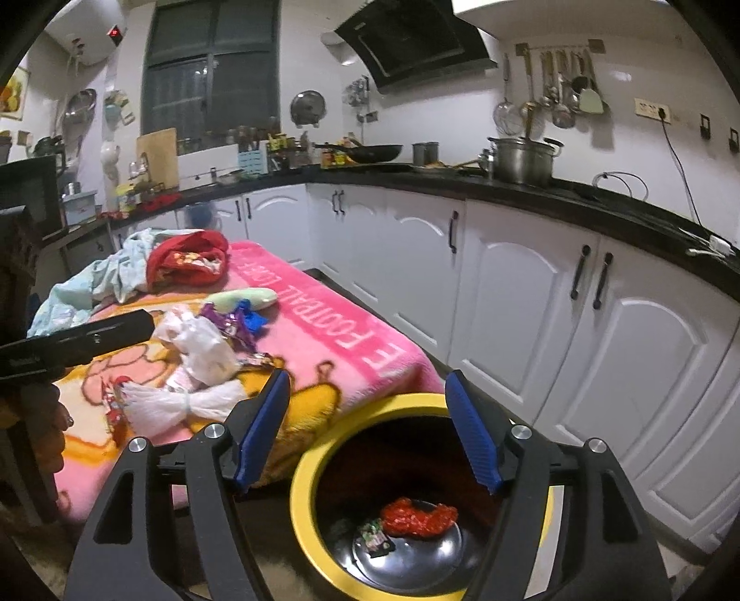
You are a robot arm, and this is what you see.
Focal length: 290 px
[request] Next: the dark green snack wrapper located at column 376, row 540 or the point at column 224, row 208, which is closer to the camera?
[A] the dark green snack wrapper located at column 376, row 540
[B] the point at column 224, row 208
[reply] A
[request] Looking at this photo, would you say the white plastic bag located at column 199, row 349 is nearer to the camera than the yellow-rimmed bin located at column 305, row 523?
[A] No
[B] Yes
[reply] A
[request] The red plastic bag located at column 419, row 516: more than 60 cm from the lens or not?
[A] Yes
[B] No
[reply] B
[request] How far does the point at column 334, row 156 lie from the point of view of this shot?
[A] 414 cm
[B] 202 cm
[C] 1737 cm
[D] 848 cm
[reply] B
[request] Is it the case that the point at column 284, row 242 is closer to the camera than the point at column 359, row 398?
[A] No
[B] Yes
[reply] A
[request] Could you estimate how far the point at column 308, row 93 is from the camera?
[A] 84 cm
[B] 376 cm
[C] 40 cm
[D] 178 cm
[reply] D
